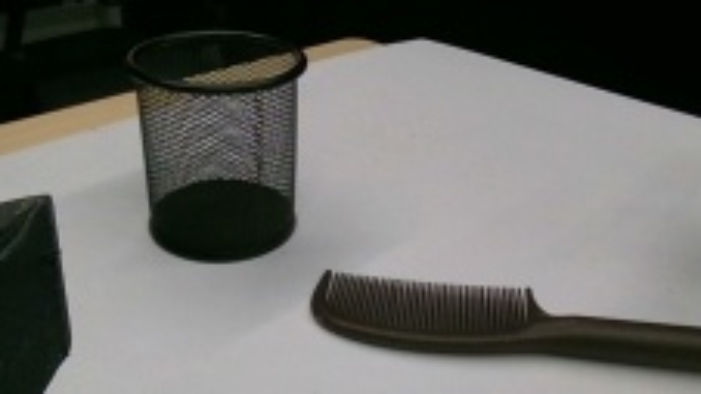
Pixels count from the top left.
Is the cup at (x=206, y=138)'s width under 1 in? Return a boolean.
False
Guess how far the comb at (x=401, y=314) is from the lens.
12.6 in
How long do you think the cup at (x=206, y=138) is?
4.9 in
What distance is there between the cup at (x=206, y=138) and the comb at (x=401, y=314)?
4.9 in
